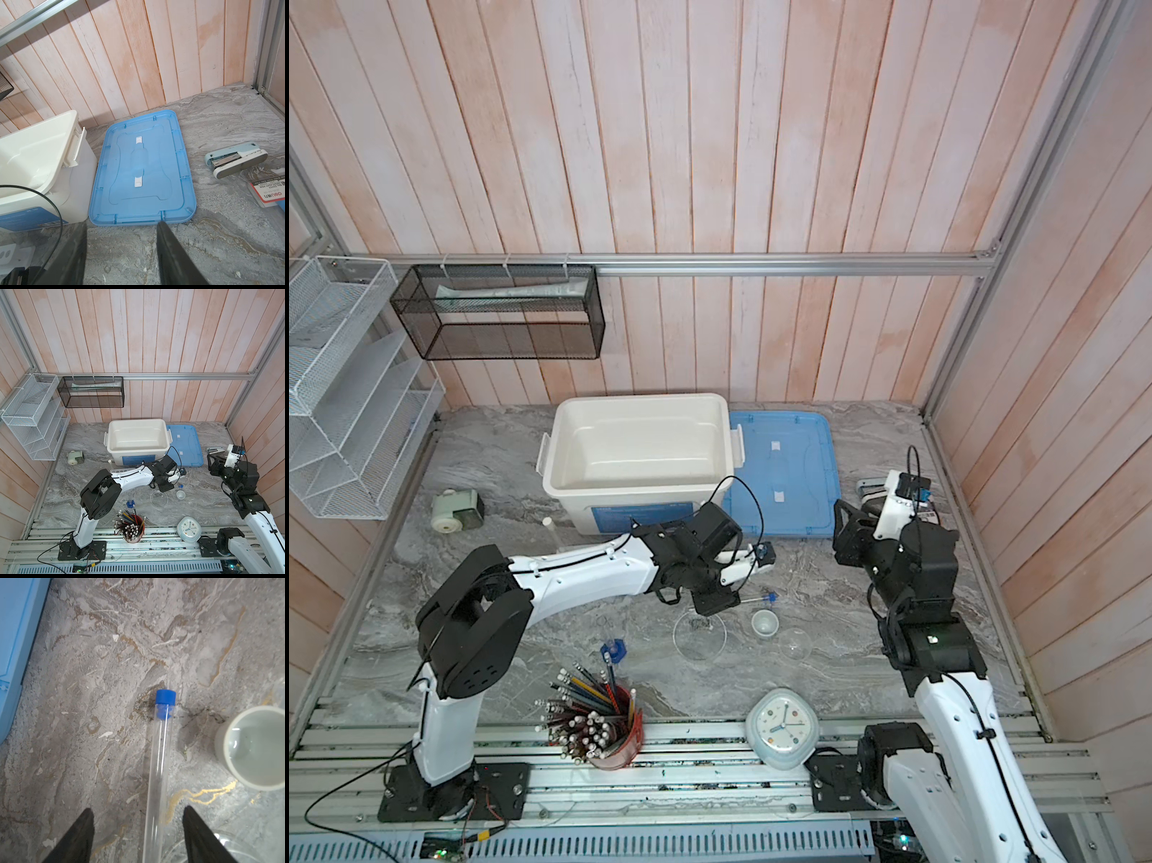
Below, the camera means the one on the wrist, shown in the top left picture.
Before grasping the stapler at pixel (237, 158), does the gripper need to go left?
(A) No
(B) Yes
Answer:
A
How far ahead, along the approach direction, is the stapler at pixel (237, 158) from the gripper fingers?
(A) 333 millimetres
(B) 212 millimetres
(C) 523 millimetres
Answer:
B
